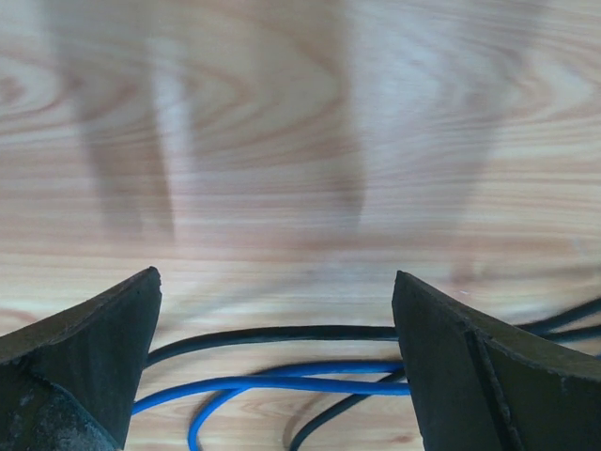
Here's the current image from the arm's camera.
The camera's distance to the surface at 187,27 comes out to 4.6 inches.
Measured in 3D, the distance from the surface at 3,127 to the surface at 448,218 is 6.6 inches.
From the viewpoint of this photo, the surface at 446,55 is 5.1 inches away.
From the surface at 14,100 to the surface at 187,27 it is 2.4 inches.
